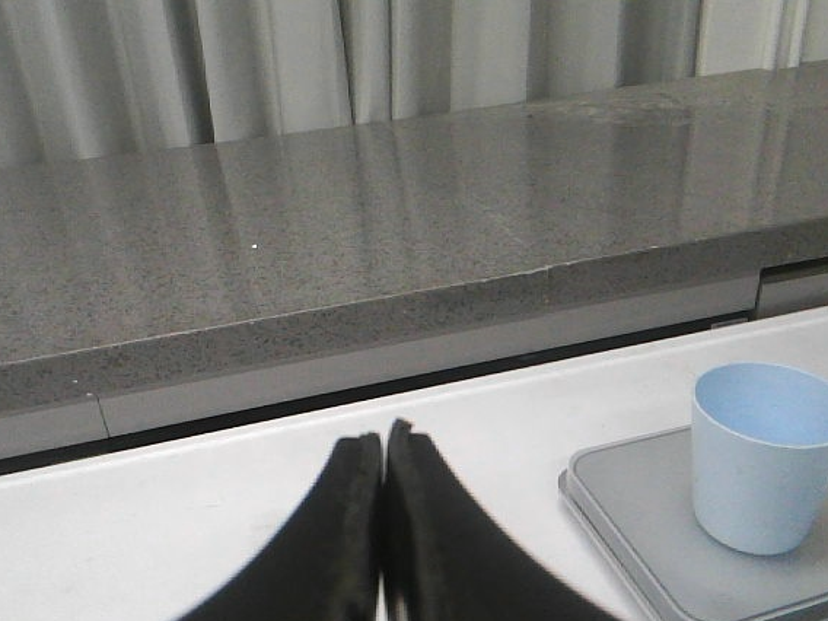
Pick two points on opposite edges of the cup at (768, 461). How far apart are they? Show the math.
Actual span ≈ 10.0 cm
Edges: (768, 365), (768, 554)
Span in the image = 554 − 365 = 189 px
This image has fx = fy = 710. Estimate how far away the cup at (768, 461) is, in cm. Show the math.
Distance = focal length × actual span / span in the image = 710 × 10.0 / 189 = 37.6 cm
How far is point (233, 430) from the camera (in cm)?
58.4
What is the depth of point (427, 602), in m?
0.073
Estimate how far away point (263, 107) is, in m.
1.102
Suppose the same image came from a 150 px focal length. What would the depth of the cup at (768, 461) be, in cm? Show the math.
Distance = focal length × actual span / span in the image = 150 × 10.0 / 189 = 7.9 cm
